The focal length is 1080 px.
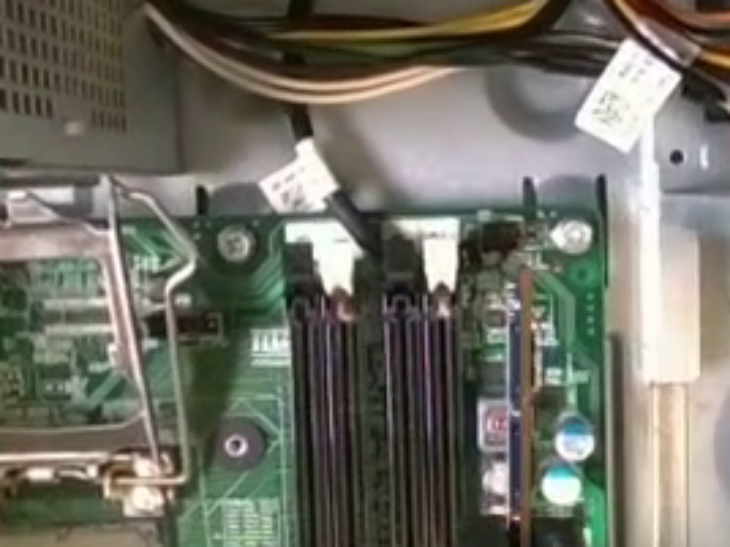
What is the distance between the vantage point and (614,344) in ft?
0.790

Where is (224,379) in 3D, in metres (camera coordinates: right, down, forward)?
(-0.030, 0.023, 0.236)

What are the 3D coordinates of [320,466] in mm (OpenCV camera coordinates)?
(-9, 41, 232)

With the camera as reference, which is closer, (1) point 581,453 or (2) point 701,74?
(2) point 701,74

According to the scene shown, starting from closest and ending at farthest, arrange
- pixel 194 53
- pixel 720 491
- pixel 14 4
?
pixel 14 4 → pixel 194 53 → pixel 720 491

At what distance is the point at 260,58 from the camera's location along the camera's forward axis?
0.224 metres

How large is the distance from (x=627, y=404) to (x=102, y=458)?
0.116 meters

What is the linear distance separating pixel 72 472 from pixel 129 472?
12mm

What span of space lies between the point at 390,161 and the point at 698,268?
0.243 ft

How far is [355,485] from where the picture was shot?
23.1cm

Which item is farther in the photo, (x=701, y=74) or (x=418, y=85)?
(x=418, y=85)

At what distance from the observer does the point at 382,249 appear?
0.223 meters

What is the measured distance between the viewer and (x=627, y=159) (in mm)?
237

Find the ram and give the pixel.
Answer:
[518, 493]

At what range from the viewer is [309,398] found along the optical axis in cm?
23.1

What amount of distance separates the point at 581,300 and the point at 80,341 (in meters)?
0.109

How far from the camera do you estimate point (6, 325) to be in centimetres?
23.8

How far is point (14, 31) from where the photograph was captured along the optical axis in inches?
5.91
